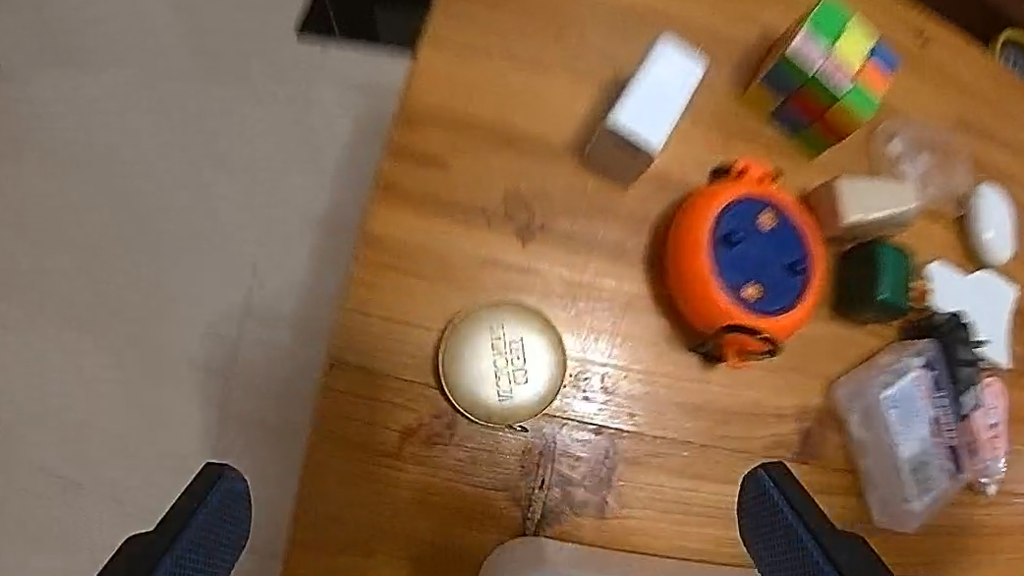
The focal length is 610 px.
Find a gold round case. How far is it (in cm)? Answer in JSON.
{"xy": [502, 364], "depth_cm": 28.3}
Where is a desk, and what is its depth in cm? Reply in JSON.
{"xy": [487, 192], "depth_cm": 31.2}
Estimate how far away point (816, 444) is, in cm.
30.3
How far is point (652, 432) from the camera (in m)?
0.299
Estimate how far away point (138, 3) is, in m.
1.014
